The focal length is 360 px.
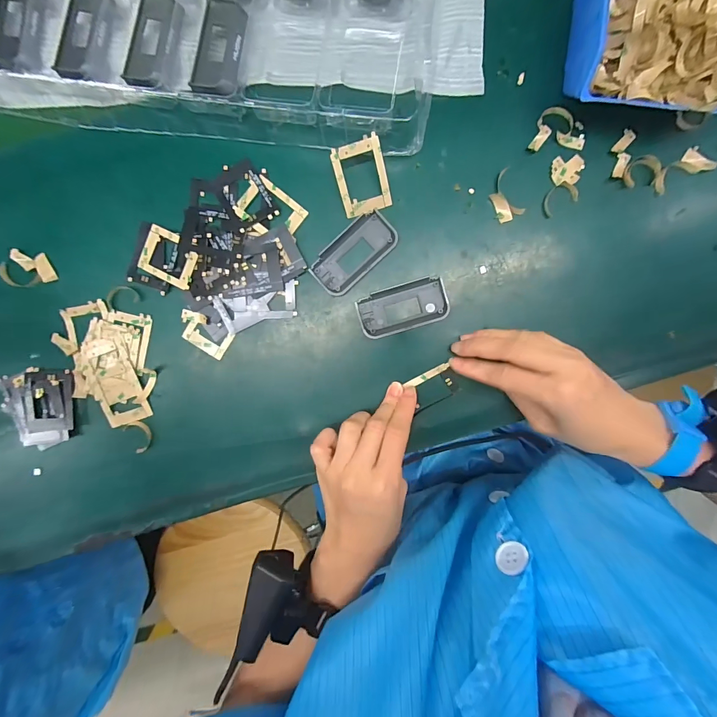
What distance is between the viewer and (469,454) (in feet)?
1.372

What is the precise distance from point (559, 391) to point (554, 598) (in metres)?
0.127

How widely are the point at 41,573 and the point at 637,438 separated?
2.135 feet

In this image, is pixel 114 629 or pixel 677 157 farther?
pixel 114 629

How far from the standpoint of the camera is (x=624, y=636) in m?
0.168

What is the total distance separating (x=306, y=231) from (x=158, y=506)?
28.4 cm

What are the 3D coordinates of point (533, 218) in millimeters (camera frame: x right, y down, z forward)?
(149, -119, 298)

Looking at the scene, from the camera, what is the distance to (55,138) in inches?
12.18

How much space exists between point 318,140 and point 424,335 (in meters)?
0.184

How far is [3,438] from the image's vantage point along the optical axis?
35.1 cm

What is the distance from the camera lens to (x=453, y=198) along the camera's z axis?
29.9 centimetres

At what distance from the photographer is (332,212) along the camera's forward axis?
30.2 centimetres

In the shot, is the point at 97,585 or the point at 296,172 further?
the point at 97,585

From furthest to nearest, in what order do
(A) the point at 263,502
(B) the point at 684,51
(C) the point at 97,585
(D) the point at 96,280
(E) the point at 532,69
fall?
(A) the point at 263,502 > (C) the point at 97,585 > (D) the point at 96,280 > (E) the point at 532,69 > (B) the point at 684,51

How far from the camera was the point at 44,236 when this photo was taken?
0.317 m

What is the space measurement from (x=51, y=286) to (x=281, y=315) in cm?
20.5

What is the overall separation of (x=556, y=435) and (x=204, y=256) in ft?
1.049

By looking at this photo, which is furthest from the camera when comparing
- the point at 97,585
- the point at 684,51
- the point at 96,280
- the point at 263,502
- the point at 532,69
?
the point at 263,502

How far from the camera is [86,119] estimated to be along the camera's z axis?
1.010ft

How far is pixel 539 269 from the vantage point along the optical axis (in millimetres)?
301

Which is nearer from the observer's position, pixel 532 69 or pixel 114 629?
pixel 532 69

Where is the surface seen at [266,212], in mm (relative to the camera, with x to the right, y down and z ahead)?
(-77, -123, 301)

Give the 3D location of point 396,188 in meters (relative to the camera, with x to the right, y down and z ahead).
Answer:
(0.033, -0.145, 0.300)
